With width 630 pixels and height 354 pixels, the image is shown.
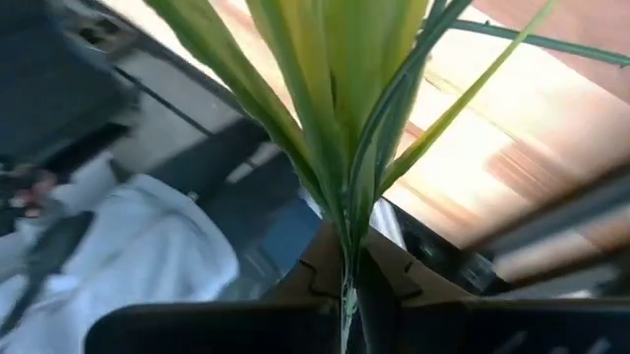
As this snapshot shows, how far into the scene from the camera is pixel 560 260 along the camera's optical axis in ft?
0.780

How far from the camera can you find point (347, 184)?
89mm

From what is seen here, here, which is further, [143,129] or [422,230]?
[143,129]

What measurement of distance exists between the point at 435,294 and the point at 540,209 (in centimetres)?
22.8

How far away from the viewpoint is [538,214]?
0.238 metres

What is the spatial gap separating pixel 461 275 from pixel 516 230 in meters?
0.062

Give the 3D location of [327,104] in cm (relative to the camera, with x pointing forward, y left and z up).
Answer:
(8.2, -0.1, 1.9)

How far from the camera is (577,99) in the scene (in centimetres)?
17.9

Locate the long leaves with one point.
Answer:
[325, 88]

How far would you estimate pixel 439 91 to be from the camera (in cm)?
21.9

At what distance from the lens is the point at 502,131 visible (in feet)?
0.700

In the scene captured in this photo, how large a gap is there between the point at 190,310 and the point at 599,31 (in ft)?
0.691

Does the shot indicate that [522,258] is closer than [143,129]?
Yes

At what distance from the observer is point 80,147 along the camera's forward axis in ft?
7.155

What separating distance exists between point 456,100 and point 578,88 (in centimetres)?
6.3

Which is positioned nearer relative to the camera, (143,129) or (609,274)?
(609,274)

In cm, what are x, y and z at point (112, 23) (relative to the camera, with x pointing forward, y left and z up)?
(33.3, 22.1, 16.3)

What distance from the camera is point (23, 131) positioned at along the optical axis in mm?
1756
